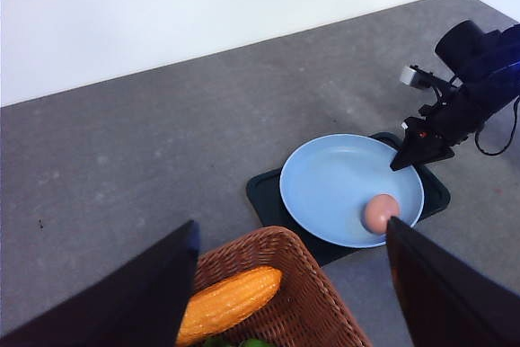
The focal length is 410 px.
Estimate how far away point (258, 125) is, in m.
0.720
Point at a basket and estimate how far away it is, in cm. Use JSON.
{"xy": [270, 256], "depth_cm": 49.3}
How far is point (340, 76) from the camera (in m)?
0.838
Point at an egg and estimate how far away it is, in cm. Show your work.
Location: (380, 212)
Opposite edges: (368, 228), (392, 197)
Size in pixels = sqrt((392 - 368)^2 + (228 - 197)^2) = 39 px
Actual size ≈ 5.6 cm
Distance from the camera = focal length * actual size / size in pixels = 410 * 5.6 / 39 = 58.9 cm
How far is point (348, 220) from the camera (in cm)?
57.5
